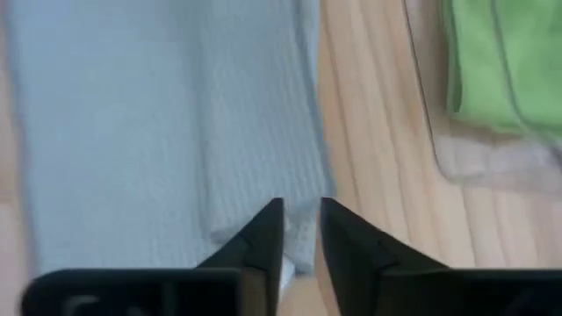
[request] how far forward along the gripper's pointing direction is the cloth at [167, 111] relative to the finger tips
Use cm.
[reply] About 12.3cm along the axis.
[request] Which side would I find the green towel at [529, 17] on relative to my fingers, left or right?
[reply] Pretty sure it's right.
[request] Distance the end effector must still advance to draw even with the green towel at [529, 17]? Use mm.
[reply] 154mm.
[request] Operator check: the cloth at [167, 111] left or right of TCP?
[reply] It's left for the cloth at [167, 111].
